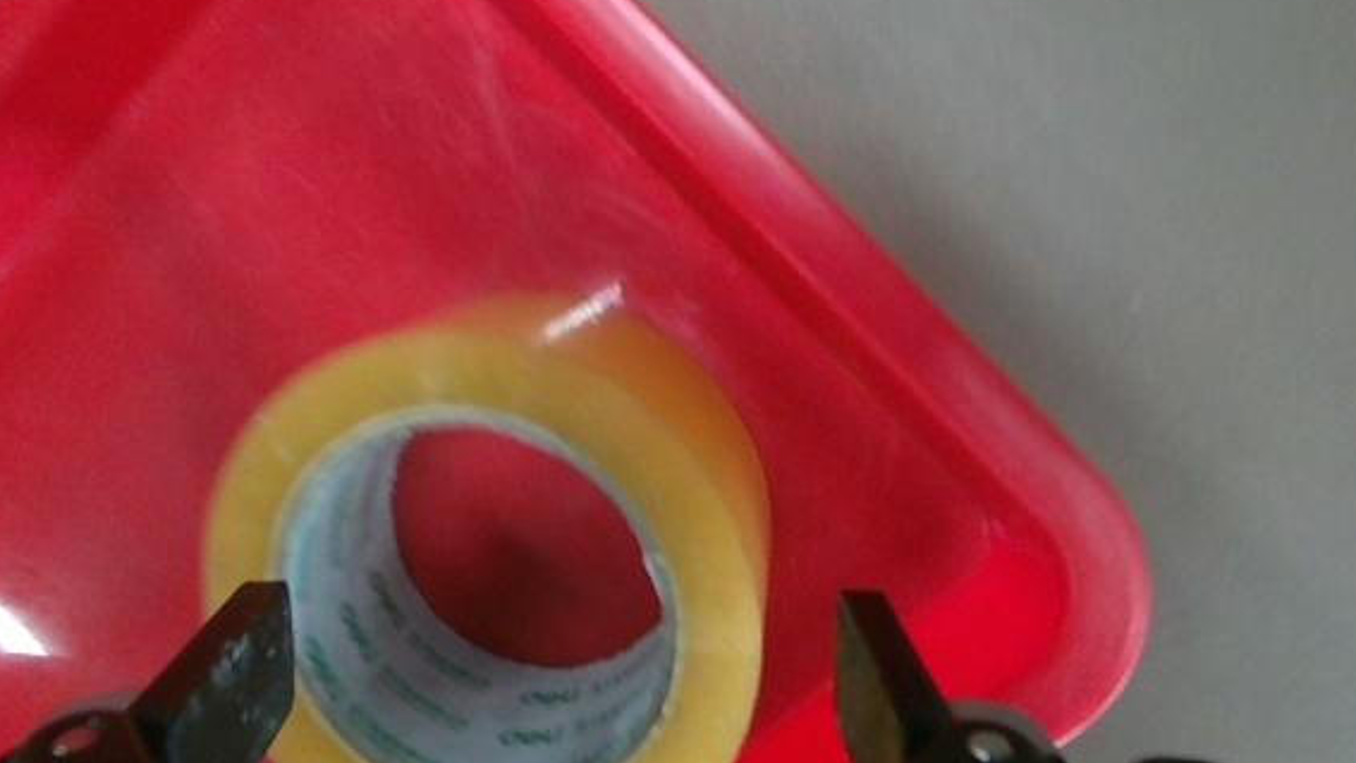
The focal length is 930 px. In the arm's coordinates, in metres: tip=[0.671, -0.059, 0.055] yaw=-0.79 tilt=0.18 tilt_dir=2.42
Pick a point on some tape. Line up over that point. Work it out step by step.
Tape: pixel (422, 737)
Where the gripper would land: (627, 494)
Error right in the image ≈ -0.039 m
Error up in the image ≈ -0.045 m
Image right, in the arm's axes = (cos(yaw), sin(yaw)) = (cos(-0.79), sin(-0.79)) = (0.704, -0.710)
Image up, in the arm's axes = (-sin(yaw), cos(yaw)) = (0.710, 0.704)
Move = error right · image right + error up · image up = -0.039 · (0.704, -0.710) + (-0.045) · (0.710, 0.704) = (-0.059, -0.004) m
Target = tip + move = (0.671, -0.059) + (-0.059, -0.004) = (0.612, -0.063) m
Distance to move = √((-0.059)² + (-0.004)²) = 0.059 m
Lined up before the move (within 0.02 m)? 0.059 ≥ 0.02, so no
